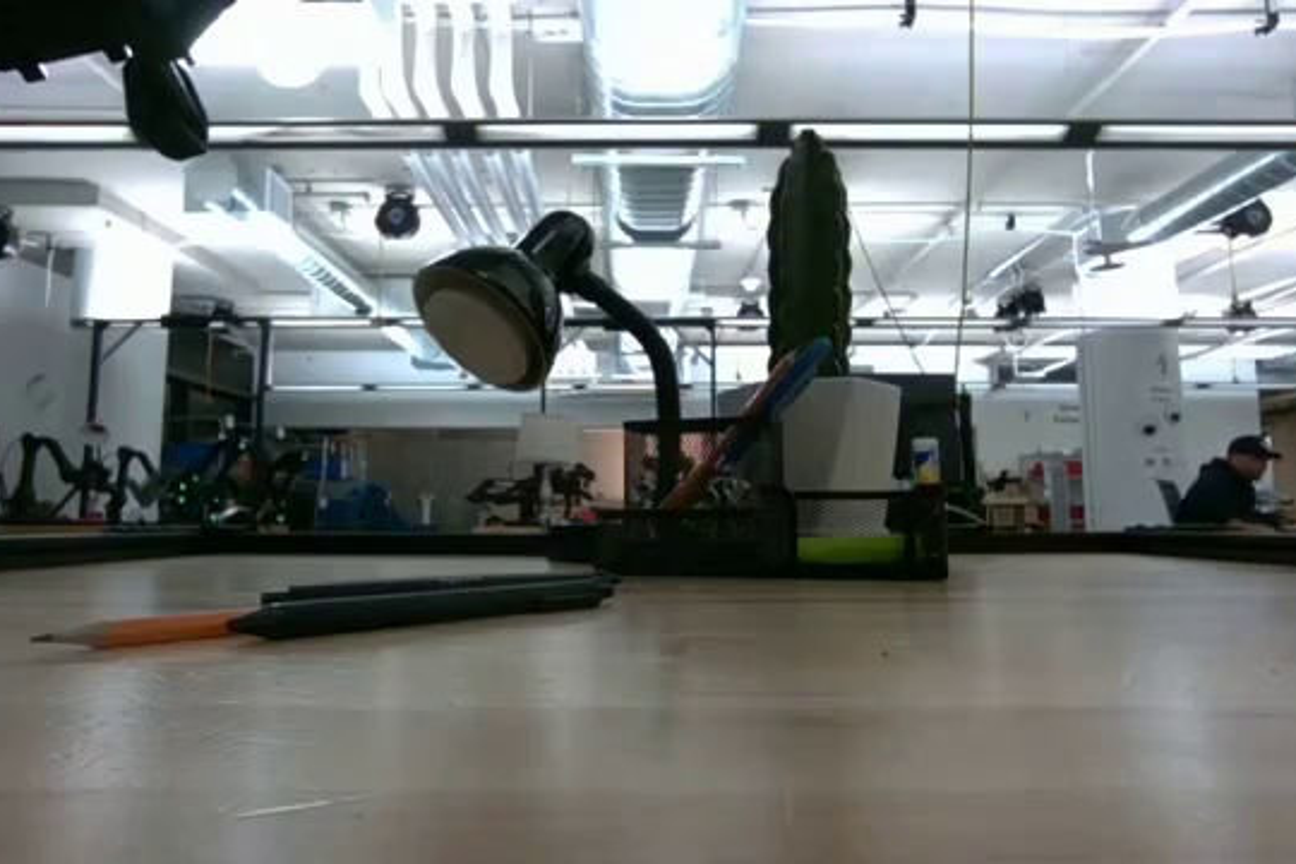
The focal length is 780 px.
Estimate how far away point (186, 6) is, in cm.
42.8
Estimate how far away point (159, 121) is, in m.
0.47
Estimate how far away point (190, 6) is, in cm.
42.7
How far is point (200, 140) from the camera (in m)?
0.48
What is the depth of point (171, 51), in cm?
44.3
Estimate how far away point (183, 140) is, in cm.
48.0
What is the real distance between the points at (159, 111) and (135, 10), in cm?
5.3
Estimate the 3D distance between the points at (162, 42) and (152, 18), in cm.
1.2
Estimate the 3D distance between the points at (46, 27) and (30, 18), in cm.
0.7
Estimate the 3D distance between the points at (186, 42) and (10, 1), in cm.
7.6
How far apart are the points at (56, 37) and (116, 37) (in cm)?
2.8
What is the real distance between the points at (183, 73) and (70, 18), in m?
0.10
